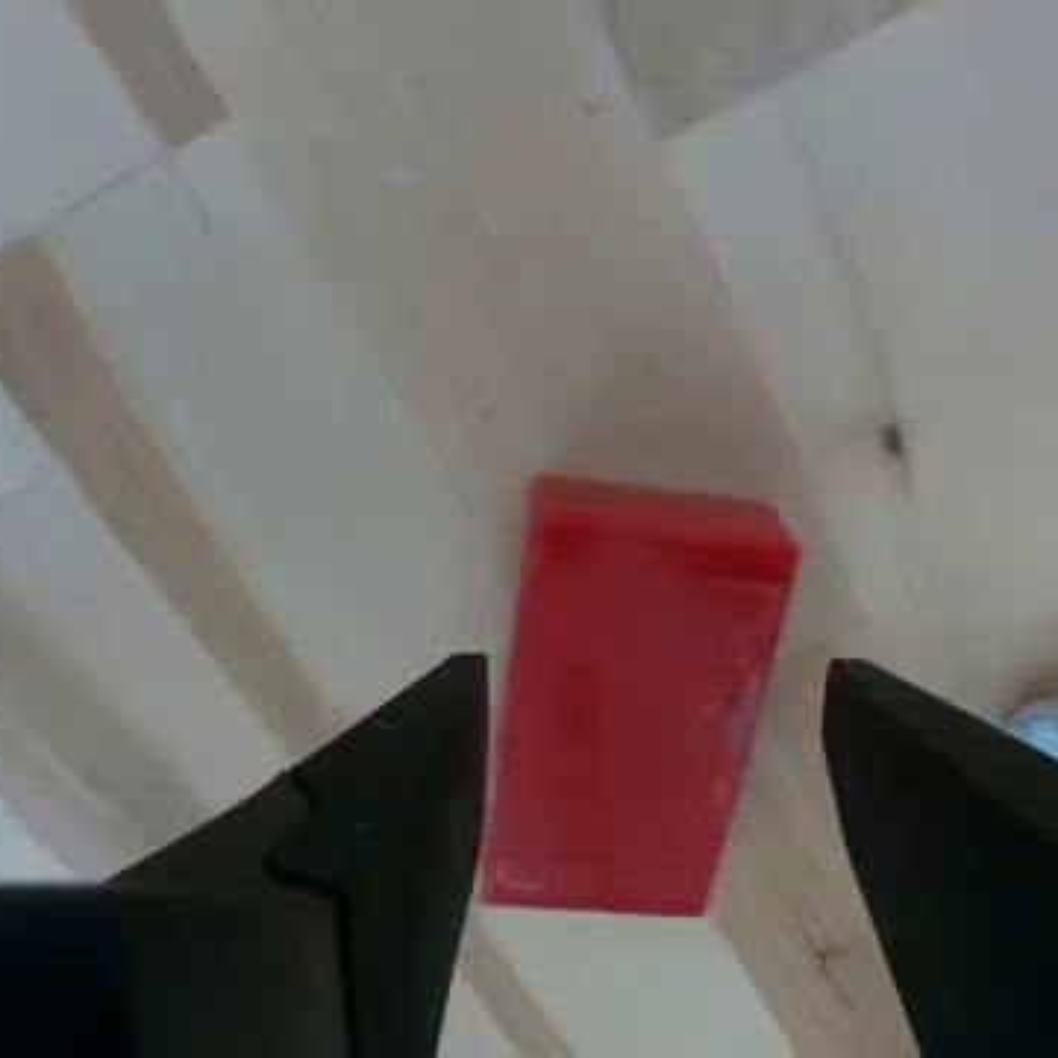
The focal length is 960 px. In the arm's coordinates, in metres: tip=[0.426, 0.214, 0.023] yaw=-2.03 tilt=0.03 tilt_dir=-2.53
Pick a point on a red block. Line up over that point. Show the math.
Red block: pixel (636, 700)
Where the gripper would land: (649, 639)
Gap right in the image: about -0.001 m
Gap up in the image: about -0.009 m
Image right, in the arm's axes = (cos(yaw), sin(yaw)) = (cos(-2.03), sin(-2.03)) = (-0.443, -0.896)
Image up, in the arm's axes = (-sin(yaw), cos(yaw)) = (0.896, -0.443)
Move = gap right * image right + gap up * image up = -0.001 * (-0.443, -0.896) + (-0.009) * (0.896, -0.443) = (-0.008, 0.005) m
Goal = tip + move = (0.426, 0.214) + (-0.008, 0.005) = (0.418, 0.219) m
Length of the move = sqrt((-0.008)^2 + 0.005^2) = 0.009 m
Already lined up (within 0.02 m)? 0.009 < 0.02, so yes
